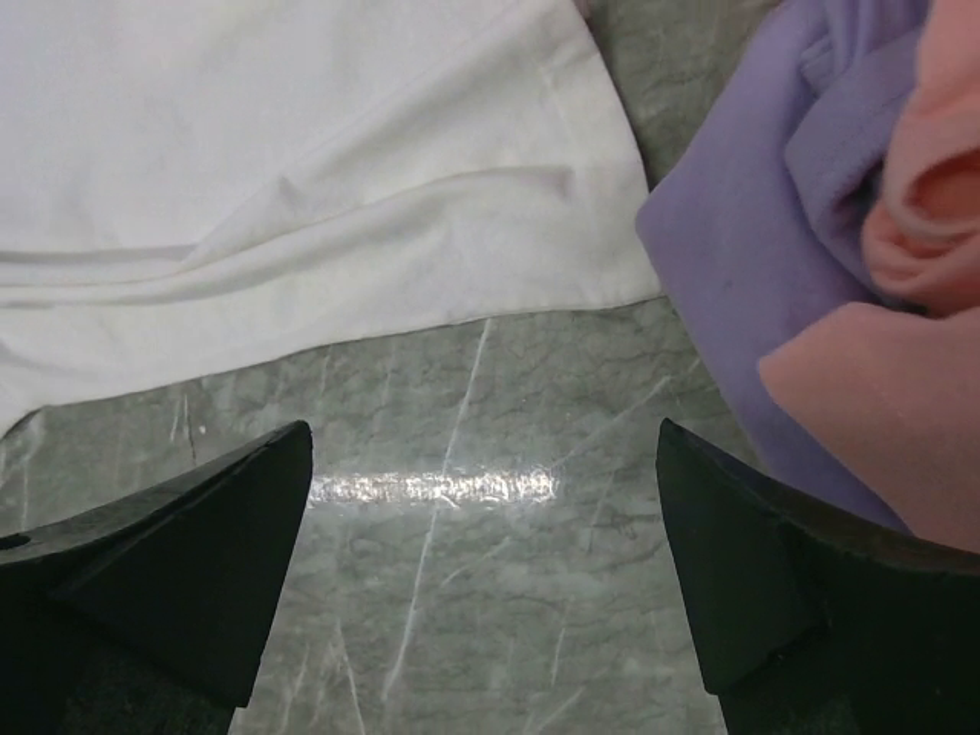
<question>To centre the lavender tee at <751, 245> by trimming the frame, which side should I trim, right or left?</question>
<answer>left</answer>
<question>To centre the lavender tee at <751, 245> in a zoomed-in view, which direction should the view window pan, left or right?</question>
<answer>right</answer>
<question>If the photo were rotated a quarter turn counterclockwise, would the pink tee at <896, 383> end up nearer the top or bottom?</question>
<answer>top</answer>
